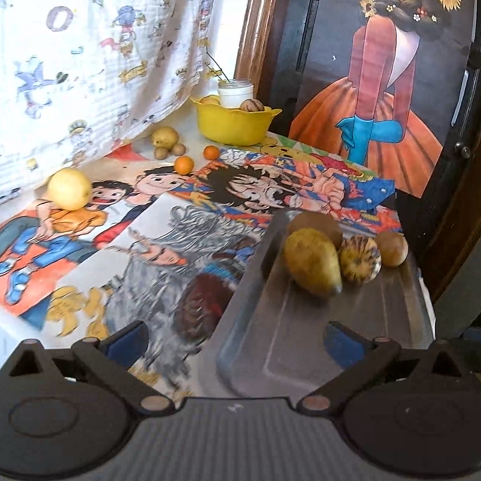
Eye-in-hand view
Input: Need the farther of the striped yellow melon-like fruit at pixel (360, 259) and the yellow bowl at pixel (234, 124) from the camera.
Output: the yellow bowl
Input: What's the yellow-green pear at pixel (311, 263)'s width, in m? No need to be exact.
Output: I'd estimate 0.05m.
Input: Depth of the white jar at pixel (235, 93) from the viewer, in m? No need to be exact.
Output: That's 0.53m.
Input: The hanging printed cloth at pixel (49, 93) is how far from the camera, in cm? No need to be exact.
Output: It's about 21cm away.
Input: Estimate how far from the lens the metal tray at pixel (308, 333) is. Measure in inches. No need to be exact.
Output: Roughly 9in from the viewpoint.
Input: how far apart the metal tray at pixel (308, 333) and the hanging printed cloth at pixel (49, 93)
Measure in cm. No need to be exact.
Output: Just about 36cm.
